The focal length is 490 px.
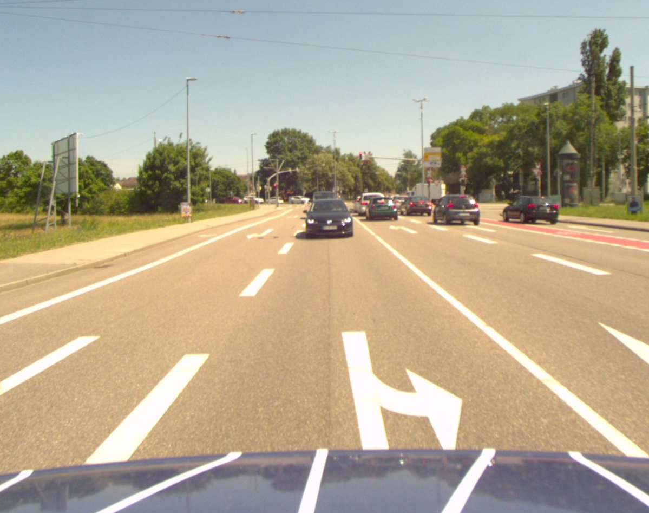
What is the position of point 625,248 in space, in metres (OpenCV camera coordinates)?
(8.43, -0.27, 13.90)

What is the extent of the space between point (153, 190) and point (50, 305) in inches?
2441

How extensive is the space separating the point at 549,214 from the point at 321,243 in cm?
1247

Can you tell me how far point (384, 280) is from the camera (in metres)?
9.70

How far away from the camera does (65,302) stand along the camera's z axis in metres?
8.85

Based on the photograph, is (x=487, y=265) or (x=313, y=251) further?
(x=313, y=251)

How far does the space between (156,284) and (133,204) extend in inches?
2504

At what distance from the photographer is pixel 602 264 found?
10611mm

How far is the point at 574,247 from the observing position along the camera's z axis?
14.2 m

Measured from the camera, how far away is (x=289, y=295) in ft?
28.5

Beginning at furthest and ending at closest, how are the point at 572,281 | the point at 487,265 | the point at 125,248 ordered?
the point at 125,248, the point at 487,265, the point at 572,281

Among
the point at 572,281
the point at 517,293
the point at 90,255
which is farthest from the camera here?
the point at 90,255

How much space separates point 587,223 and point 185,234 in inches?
766

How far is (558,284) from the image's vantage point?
8.69 metres

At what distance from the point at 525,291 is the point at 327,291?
3.32 m

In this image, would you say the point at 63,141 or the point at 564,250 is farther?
the point at 63,141

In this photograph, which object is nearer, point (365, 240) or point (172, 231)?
point (365, 240)

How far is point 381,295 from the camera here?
27.3 ft

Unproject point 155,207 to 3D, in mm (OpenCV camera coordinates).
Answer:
(-24751, -7264, 71466)

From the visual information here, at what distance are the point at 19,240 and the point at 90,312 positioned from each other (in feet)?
40.2

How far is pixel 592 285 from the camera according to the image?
8419 mm

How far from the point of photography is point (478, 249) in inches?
542

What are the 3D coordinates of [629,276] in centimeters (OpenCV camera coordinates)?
(560, 33, 917)
